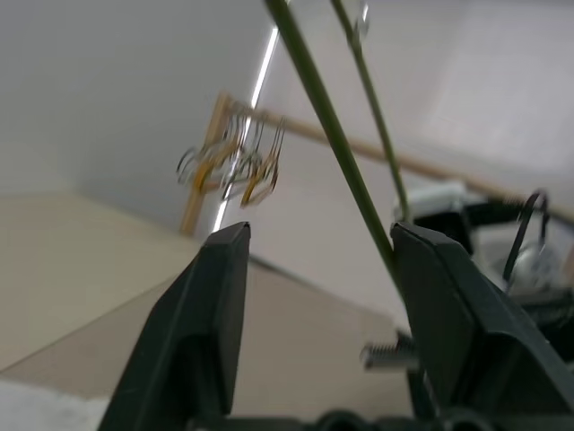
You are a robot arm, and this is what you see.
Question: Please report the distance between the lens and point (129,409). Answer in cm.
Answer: Approx. 5.4cm

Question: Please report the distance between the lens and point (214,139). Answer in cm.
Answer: Approx. 79.2cm

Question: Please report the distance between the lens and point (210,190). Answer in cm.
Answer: Approx. 68.2cm

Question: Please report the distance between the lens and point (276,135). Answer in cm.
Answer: Approx. 78.4cm

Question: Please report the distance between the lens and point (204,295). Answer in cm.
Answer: Approx. 6.5cm

